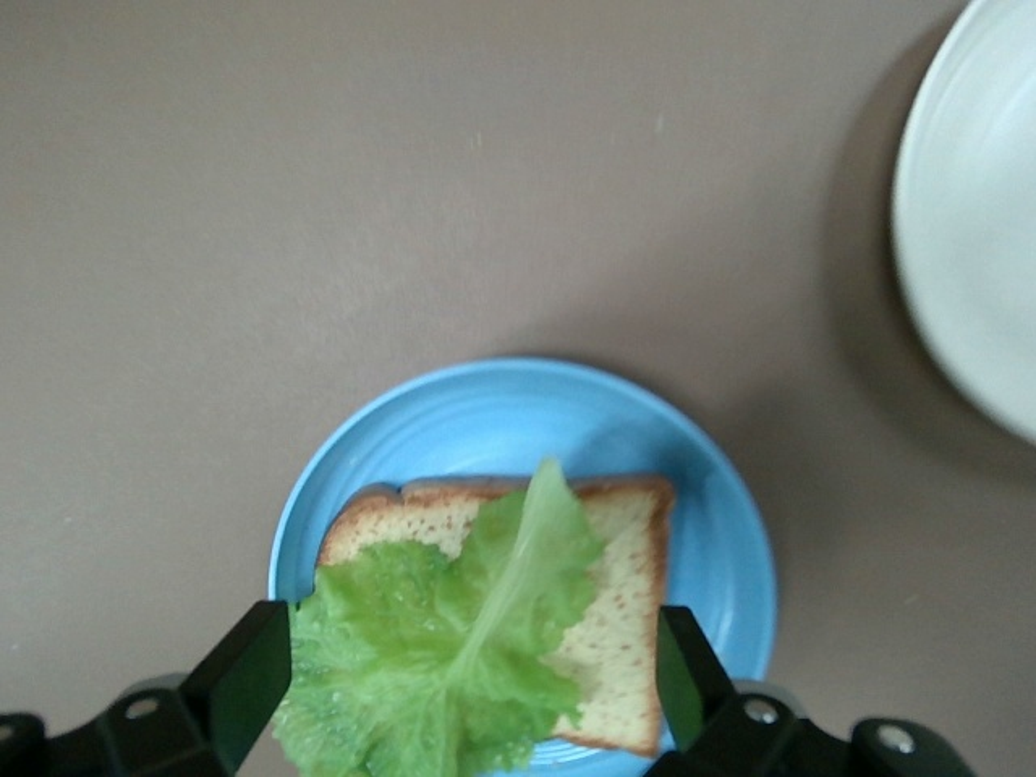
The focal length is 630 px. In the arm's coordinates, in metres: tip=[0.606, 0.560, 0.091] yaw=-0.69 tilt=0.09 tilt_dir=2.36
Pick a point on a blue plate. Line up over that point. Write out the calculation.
Blue plate: pixel (491, 416)
Going straight down, the gripper lands at: (504, 543)
Error right in the picture ~ -0.008 m
Error up in the picture ~ 0.041 m
Picture right, in the arm's axes = (cos(yaw), sin(yaw)) = (cos(-0.69), sin(-0.69)) = (0.771, -0.637)
Picture up, in the arm's axes = (-sin(yaw), cos(yaw)) = (0.637, 0.771)
Move = error right * picture right + error up * picture up = -0.008 * (0.771, -0.637) + 0.041 * (0.637, 0.771) = (0.020, 0.037) m
New position = tip + move = (0.606, 0.560) + (0.020, 0.037) = (0.626, 0.597) m
Length of the move = sqrt(0.020**2 + 0.037**2) = 0.042 m
Lined up already (within 0.02 m)? 0.042 >= 0.02, so no
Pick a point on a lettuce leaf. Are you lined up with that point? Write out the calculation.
Lettuce leaf: pixel (423, 679)
Going straight down, the gripper lands at: (504, 543)
Error right in the picture ~ -0.029 m
Error up in the picture ~ -0.048 m
Picture right, in the arm's axes = (cos(yaw), sin(yaw)) = (cos(-0.69), sin(-0.69)) = (0.771, -0.637)
Picture up, in the arm's axes = (-sin(yaw), cos(yaw)) = (0.637, 0.771)
Move = error right * picture right + error up * picture up = -0.029 * (0.771, -0.637) + (-0.048) * (0.637, 0.771) = (-0.053, -0.019) m
New position = tip + move = (0.606, 0.560) + (-0.053, -0.019) = (0.553, 0.541) m
Length of the move = sqrt((-0.053)**2 + (-0.019)**2) = 0.056 m
Lined up (within 0.02 m)? 0.056 >= 0.02, so no
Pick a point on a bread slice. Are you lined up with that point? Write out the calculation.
Bread slice: pixel (606, 651)
Going straight down, the gripper lands at: (504, 543)
Error right in the picture ~ 0.036 m
Error up in the picture ~ -0.048 m
Picture right, in the arm's axes = (cos(yaw), sin(yaw)) = (cos(-0.69), sin(-0.69)) = (0.771, -0.637)
Picture up, in the arm's axes = (-sin(yaw), cos(yaw)) = (0.637, 0.771)
Move = error right * picture right + error up * picture up = 0.036 * (0.771, -0.637) + (-0.048) * (0.637, 0.771) = (-0.003, -0.060) m
New position = tip + move = (0.606, 0.560) + (-0.003, -0.060) = (0.603, 0.500) m
Length of the move = sqrt((-0.003)**2 + (-0.060)**2) = 0.060 m
Lined up (within 0.02 m)? 0.060 >= 0.02, so no
